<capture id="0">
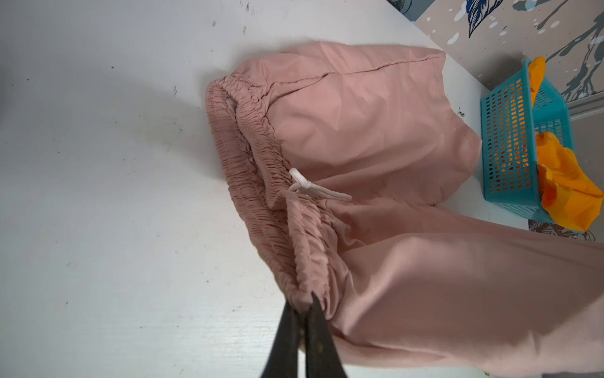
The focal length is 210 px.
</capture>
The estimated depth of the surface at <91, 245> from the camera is 198 mm.
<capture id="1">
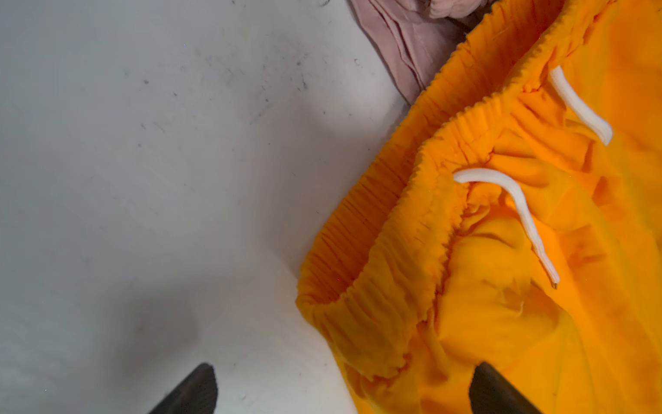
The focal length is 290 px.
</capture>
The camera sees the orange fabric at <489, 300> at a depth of 125 mm.
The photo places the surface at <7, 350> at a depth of 88 mm.
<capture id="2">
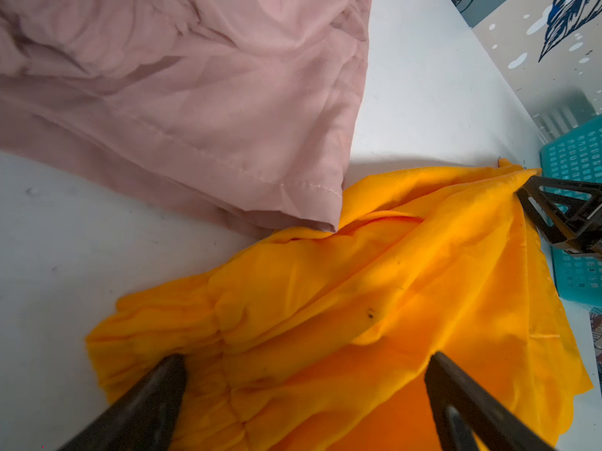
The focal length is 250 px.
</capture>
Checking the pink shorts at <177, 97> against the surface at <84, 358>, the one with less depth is the surface at <84, 358>.
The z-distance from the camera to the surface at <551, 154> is 481 mm.
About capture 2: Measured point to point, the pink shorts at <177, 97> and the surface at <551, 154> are 655 mm apart.
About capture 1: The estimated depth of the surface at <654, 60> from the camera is 210 mm.
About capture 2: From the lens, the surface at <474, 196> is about 201 mm away.
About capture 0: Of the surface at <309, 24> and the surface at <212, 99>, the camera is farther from the surface at <309, 24>.
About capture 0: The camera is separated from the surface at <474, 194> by 510 mm.
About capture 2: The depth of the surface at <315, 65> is 152 mm.
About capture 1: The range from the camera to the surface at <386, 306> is 101 mm.
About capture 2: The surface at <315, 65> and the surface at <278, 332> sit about 141 mm from each other.
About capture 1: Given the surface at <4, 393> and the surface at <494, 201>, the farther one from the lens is the surface at <494, 201>.
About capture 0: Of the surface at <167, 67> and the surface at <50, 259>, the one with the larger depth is the surface at <167, 67>.
